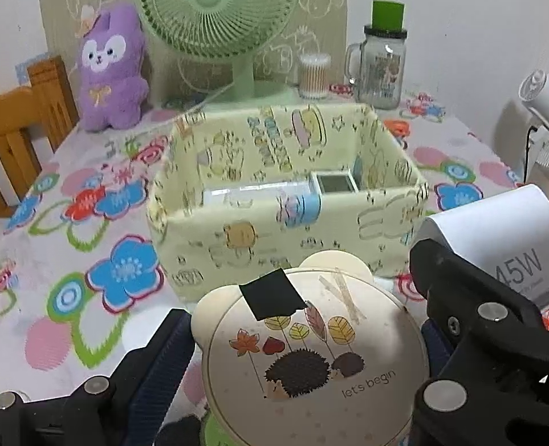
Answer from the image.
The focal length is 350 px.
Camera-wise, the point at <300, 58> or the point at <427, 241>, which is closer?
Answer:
The point at <427, 241>, by the look of it.
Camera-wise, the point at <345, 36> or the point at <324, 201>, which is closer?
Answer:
The point at <324, 201>, by the look of it.
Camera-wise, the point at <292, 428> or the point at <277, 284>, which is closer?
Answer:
The point at <292, 428>, by the look of it.
